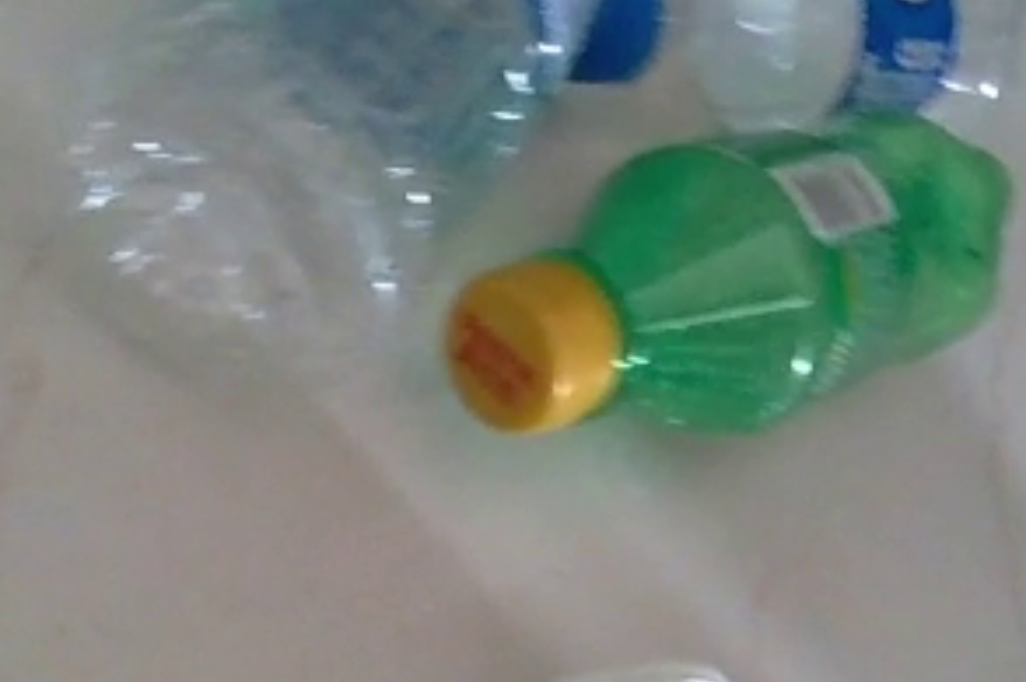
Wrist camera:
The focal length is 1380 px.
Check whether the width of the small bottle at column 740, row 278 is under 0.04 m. No.
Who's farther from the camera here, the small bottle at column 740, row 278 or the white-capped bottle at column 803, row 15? white-capped bottle
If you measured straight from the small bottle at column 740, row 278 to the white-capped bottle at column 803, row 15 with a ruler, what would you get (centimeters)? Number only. 10.4
